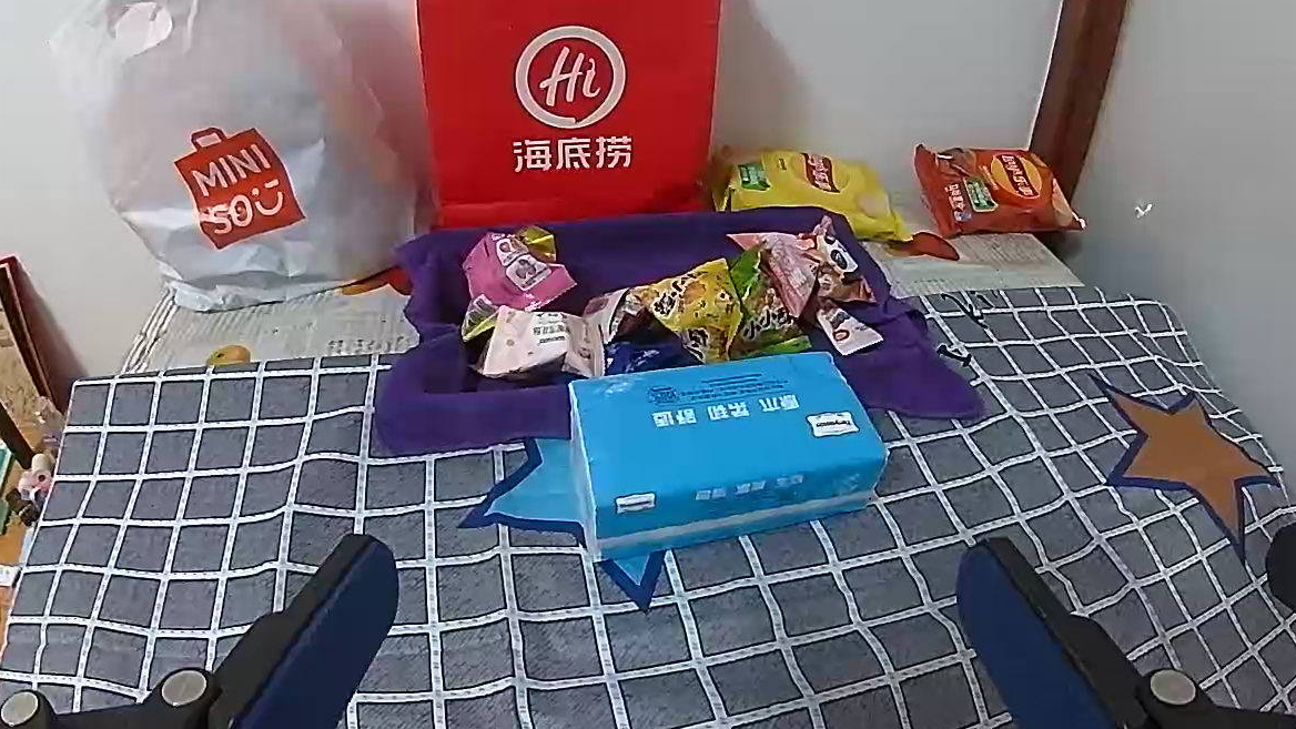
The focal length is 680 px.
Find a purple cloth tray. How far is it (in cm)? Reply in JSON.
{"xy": [433, 397], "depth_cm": 37.3}
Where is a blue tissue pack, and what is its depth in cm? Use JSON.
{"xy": [721, 455], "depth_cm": 33.1}
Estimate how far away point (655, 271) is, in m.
0.552
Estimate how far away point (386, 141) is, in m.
0.502
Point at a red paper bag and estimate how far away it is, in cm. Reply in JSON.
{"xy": [571, 66], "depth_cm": 48.3}
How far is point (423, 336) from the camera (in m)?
0.421
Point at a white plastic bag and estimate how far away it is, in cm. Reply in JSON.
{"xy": [230, 133], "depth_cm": 39.5}
